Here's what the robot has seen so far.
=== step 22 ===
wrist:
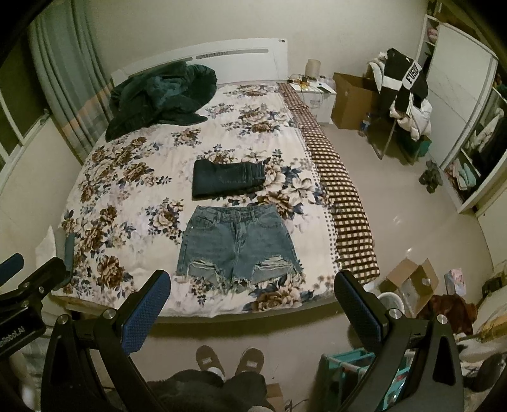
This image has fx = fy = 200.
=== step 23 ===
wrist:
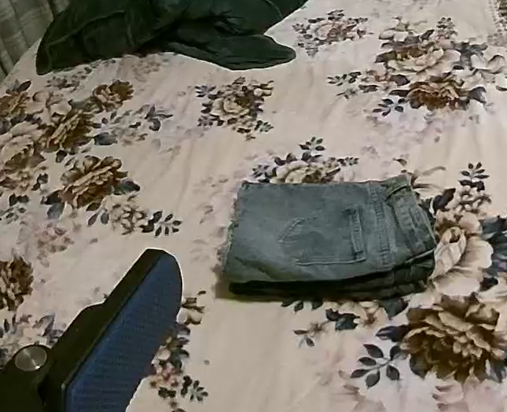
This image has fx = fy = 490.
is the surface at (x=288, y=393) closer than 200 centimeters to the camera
yep
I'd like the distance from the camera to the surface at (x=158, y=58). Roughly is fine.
134 centimeters
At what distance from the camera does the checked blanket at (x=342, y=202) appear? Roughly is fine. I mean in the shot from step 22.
82 centimeters
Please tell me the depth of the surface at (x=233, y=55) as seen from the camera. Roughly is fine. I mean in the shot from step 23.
125 centimeters
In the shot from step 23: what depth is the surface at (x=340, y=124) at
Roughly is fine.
101 centimeters
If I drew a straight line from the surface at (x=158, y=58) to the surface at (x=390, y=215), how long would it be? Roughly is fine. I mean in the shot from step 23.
89 centimeters
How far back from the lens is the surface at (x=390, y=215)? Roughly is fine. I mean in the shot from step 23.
75 centimeters
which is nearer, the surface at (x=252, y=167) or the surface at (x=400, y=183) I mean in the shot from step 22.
the surface at (x=252, y=167)
